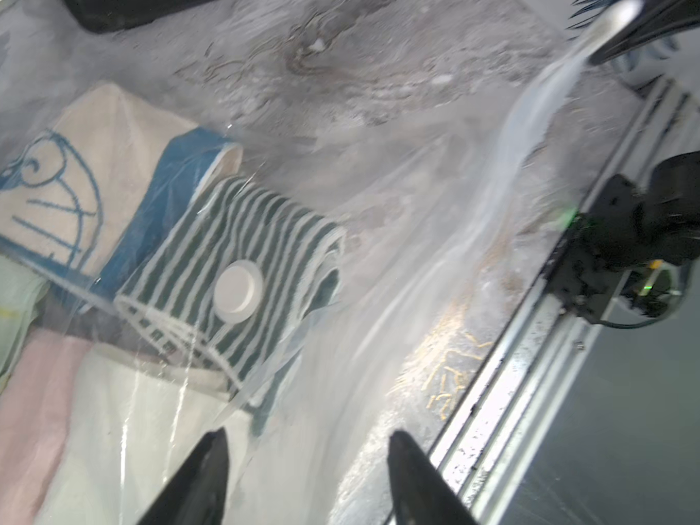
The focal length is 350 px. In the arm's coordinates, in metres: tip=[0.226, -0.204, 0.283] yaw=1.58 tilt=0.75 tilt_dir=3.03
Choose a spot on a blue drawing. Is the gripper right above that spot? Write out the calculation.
Blue drawing: at (74, 179)
Spot straight below the gripper: (282, 388)
Gap right in the picture ≈ -0.230 m
Gap up in the picture ≈ 0.206 m
Picture right, in the arm's axes = (cos(yaw), sin(yaw)) = (cos(1.58), sin(1.58)) = (-0.009, 1.000)
Picture up, in the arm's axes = (-sin(yaw), cos(yaw)) = (-1.000, -0.009)
Move = gap right · picture right + gap up · picture up = -0.230 · (-0.009, 1.000) + 0.206 · (-1.000, -0.009) = (-0.204, -0.232) m
New position = tip + move = (0.226, -0.204) + (-0.204, -0.232) = (0.022, -0.436) m
Distance to move = √((-0.204)² + (-0.232)²) = 0.309 m
Lined up (within 0.02 m)? 0.309 ≥ 0.02, so no
